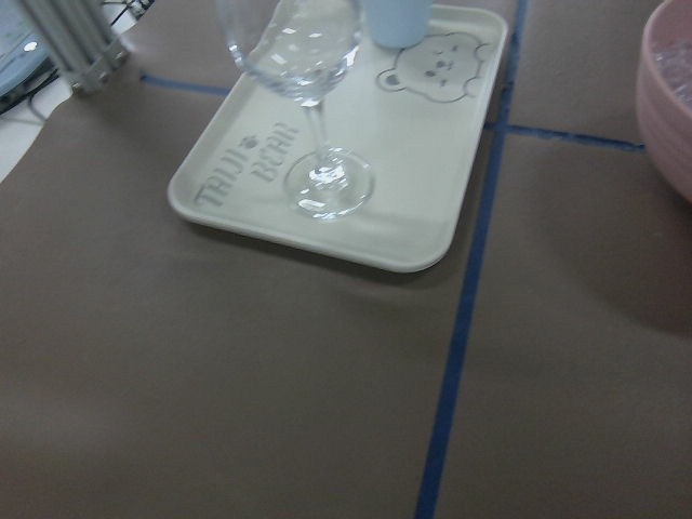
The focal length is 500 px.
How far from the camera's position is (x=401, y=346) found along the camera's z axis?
0.319 m

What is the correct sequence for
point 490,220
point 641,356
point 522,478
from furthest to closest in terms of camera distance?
point 490,220, point 641,356, point 522,478

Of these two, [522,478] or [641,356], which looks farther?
[641,356]

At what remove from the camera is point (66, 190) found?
42.2 cm

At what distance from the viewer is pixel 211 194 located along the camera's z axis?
0.403 metres

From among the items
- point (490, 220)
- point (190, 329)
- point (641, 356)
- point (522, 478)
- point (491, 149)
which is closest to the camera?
point (522, 478)

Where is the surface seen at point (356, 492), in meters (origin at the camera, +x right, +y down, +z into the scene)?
(0.005, 0.126, 0.276)

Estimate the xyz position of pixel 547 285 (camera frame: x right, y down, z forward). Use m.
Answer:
(0.133, 0.016, 0.332)

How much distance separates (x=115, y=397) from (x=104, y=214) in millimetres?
157

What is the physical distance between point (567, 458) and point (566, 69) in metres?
0.334

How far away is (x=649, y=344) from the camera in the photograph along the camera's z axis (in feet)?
0.998

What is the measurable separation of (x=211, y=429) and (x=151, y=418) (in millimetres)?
39

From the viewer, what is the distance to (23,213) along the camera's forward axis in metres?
0.412

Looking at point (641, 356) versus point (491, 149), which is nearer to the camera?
point (641, 356)

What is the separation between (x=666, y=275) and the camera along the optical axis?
327mm

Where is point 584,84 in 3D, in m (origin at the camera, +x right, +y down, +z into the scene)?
(0.204, -0.153, 0.431)

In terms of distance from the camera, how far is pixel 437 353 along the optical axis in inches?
12.39

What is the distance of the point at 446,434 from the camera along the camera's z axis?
28.8 cm

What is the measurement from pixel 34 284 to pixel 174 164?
0.142 meters

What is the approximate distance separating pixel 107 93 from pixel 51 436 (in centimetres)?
32.9

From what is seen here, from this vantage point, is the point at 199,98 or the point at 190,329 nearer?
the point at 190,329

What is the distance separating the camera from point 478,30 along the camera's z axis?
485 millimetres

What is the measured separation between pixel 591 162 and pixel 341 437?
0.277 metres
